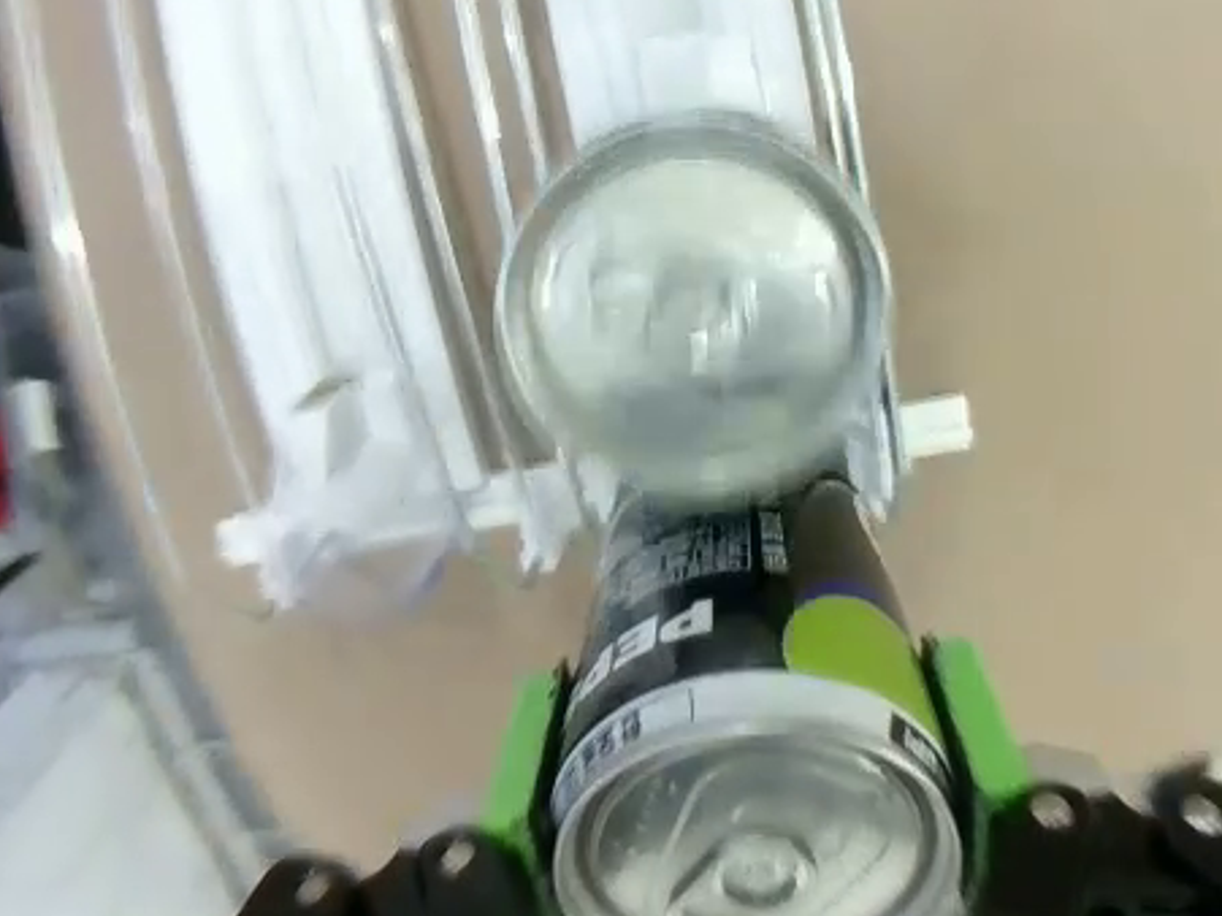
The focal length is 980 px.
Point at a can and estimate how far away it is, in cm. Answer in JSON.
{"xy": [757, 836], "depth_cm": 11.0}
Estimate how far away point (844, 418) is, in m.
0.14
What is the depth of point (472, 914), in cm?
9.2
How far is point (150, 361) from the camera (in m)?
0.29
